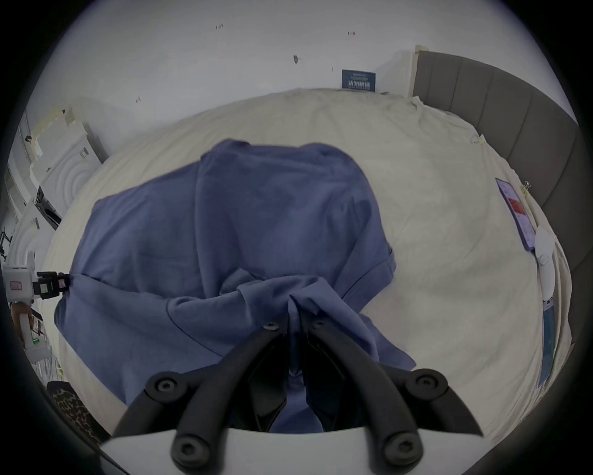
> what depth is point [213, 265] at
5.7 in.
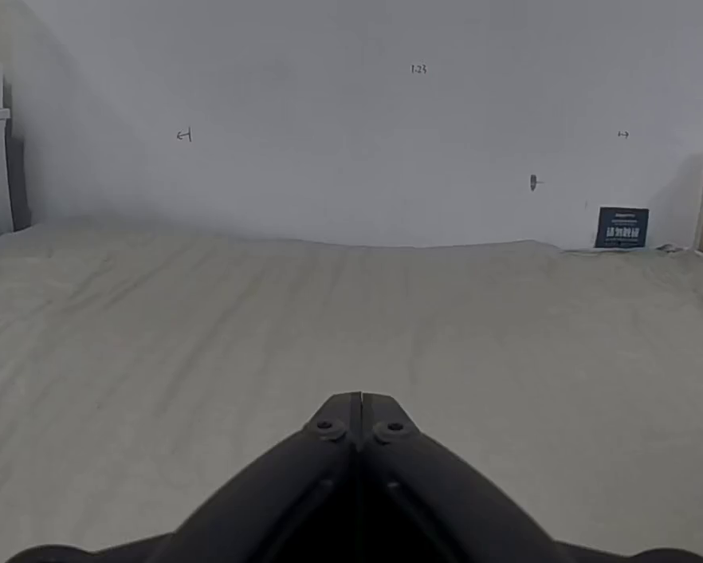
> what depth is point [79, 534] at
12.8 in.
